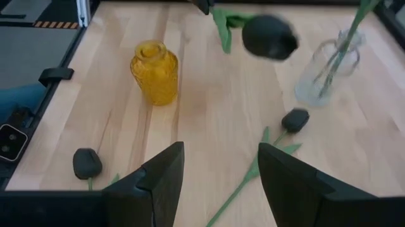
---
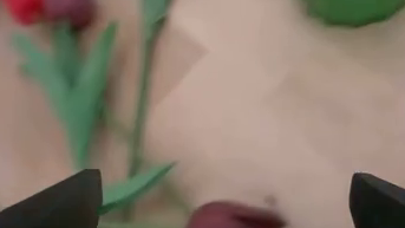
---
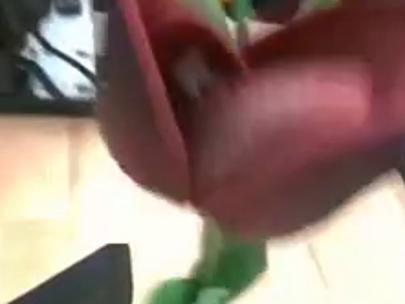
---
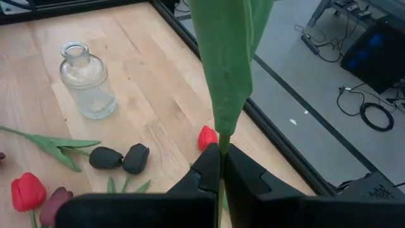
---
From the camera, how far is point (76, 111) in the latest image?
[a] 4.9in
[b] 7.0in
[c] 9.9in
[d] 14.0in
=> [d]
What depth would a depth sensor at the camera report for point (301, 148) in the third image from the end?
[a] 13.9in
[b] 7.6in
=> [b]
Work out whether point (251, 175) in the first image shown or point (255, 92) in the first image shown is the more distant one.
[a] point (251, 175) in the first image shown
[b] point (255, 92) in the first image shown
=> [b]
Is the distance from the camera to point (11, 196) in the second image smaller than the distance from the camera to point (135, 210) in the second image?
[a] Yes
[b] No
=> [b]
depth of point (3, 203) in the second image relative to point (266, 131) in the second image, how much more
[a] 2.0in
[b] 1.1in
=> [a]
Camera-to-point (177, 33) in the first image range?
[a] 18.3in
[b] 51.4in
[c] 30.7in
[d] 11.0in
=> [a]
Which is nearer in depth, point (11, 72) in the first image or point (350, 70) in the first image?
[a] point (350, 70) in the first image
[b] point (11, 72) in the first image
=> [a]
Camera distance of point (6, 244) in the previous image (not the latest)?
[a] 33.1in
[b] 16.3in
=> [b]
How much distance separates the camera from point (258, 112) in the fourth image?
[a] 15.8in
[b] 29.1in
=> [a]
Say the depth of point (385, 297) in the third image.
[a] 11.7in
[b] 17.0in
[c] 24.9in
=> [b]
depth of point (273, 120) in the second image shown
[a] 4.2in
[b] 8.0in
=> [b]
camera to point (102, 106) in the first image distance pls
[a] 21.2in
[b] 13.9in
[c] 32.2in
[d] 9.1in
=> [b]
